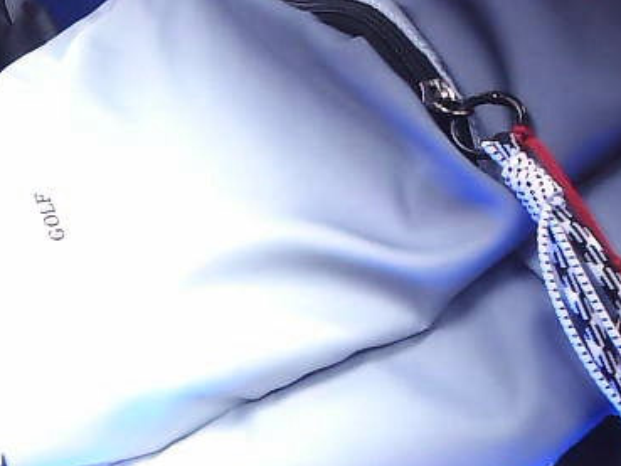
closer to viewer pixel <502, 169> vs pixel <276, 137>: pixel <502, 169>
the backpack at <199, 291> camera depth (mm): 263
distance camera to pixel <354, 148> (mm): 268
